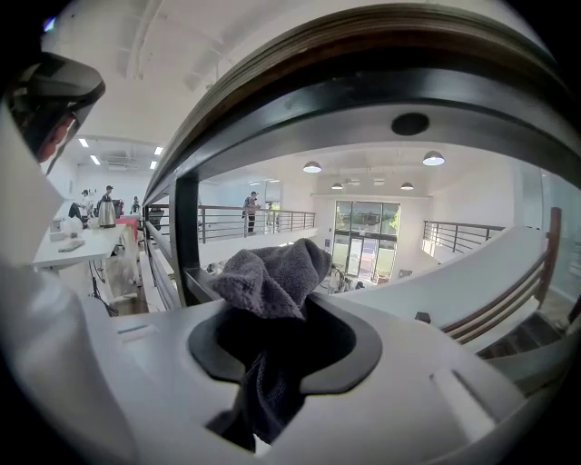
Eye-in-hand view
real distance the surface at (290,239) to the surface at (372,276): 5.02 m
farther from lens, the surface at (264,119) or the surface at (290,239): the surface at (290,239)
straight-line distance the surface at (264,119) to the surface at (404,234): 7.69 m
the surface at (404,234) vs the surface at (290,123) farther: the surface at (404,234)
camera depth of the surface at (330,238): 7.53 m
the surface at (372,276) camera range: 6.53 m
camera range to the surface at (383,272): 6.19 m
